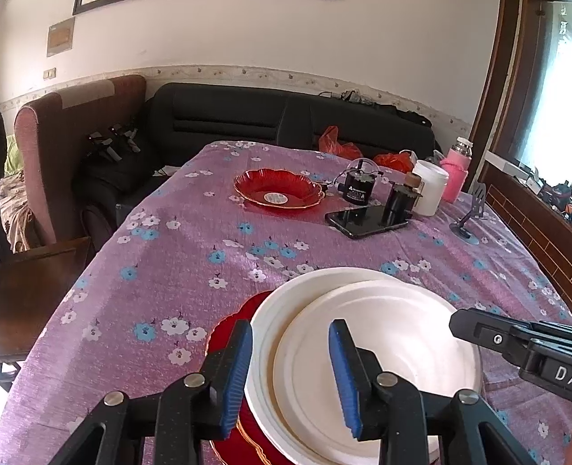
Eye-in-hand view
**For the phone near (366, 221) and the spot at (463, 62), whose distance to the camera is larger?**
the spot at (463, 62)

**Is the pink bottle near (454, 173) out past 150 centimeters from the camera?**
no

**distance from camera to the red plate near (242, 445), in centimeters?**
around 13.6 centimeters

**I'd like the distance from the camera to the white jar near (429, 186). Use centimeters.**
around 52.9 centimeters

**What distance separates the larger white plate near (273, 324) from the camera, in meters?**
around 0.165 meters

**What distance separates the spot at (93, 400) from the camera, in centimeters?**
around 15.2 centimeters

